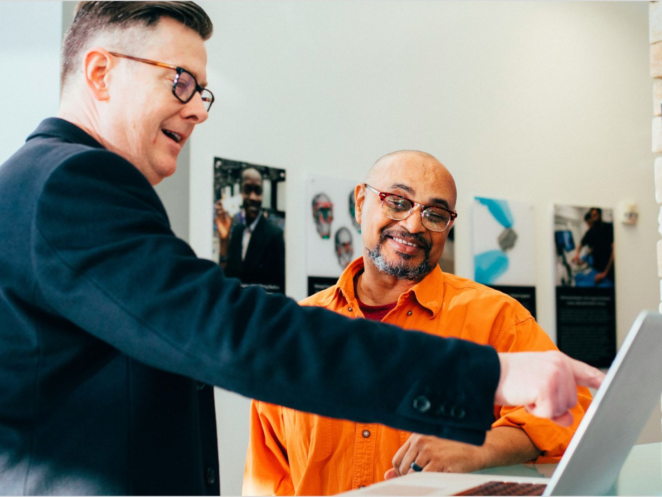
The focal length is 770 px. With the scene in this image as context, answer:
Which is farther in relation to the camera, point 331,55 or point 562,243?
point 562,243

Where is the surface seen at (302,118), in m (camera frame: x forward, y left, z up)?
(4.25, 0.16, 0.72)

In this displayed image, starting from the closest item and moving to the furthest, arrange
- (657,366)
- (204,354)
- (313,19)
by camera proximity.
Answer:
1. (204,354)
2. (657,366)
3. (313,19)

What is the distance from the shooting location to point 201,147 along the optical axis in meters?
3.82

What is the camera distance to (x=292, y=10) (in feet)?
13.9

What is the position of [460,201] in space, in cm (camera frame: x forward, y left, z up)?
(501, -84, 31)

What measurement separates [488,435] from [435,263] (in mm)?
681

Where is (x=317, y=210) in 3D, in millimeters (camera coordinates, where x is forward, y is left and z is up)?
(4246, 76, 210)

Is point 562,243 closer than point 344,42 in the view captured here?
No

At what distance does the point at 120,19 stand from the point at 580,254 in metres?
4.92

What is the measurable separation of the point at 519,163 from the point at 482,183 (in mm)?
433

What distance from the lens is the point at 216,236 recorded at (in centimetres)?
383

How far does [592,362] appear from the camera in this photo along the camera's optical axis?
563 cm

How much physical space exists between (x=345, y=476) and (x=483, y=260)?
318 cm

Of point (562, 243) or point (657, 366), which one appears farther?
point (562, 243)

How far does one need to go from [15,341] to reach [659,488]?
1.13 m

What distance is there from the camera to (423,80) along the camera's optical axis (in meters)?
4.86

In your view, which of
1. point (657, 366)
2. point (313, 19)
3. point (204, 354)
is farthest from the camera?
point (313, 19)

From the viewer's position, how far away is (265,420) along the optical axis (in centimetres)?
224

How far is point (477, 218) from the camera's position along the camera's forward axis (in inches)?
199

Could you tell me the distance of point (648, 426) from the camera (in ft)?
18.8

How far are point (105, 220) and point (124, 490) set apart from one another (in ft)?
1.24

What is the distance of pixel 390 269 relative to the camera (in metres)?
2.36
